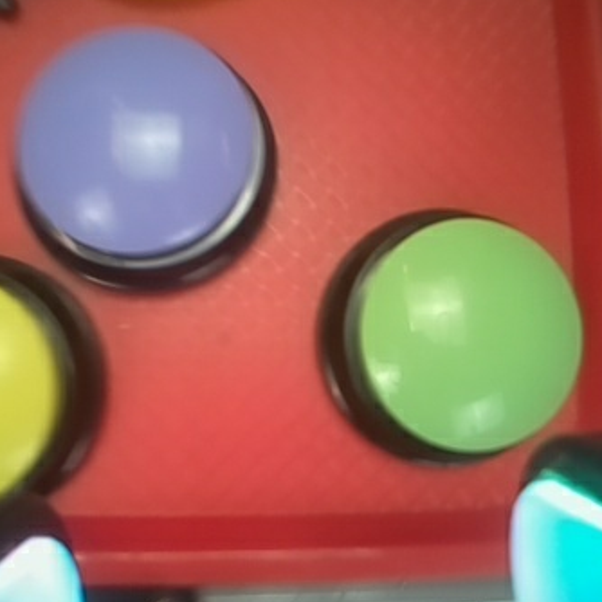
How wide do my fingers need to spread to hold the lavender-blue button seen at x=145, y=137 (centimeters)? 8 centimeters
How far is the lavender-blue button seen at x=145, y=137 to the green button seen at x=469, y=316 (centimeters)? 11 centimeters
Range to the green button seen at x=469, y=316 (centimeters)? 17 centimeters
